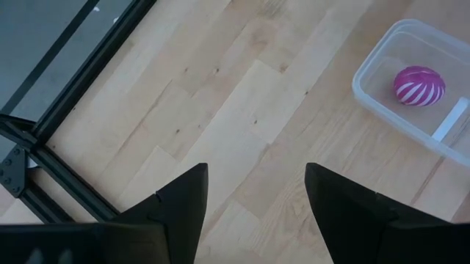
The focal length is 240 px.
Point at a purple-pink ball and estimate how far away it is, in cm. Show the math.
Position in the image: (418, 83)
Edge pixels: (419, 66), (419, 105)
Apparent size = 105 - 66 = 39 px
Physical size ≈ 4.9 cm
Distance from the camera = focal length · physical size / apparent size = 240 · 4.9 / 39 = 30.2 cm
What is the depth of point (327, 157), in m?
0.324
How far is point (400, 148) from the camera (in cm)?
31.3
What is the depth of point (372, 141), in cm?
31.9
